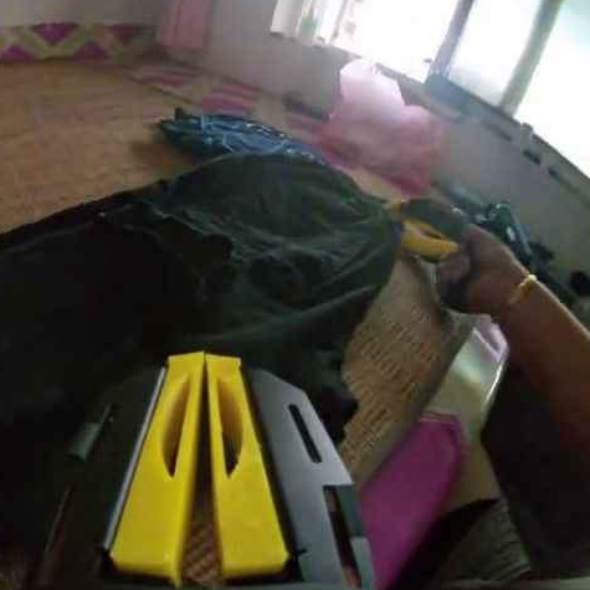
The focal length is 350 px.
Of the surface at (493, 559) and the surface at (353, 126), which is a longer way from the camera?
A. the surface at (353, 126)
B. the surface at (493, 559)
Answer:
A.
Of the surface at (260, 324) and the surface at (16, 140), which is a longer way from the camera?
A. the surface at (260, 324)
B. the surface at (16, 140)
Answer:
B.
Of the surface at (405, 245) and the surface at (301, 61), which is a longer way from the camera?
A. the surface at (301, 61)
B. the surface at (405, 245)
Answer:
A.
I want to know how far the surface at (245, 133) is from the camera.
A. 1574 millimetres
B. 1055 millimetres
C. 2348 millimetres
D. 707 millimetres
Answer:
D.
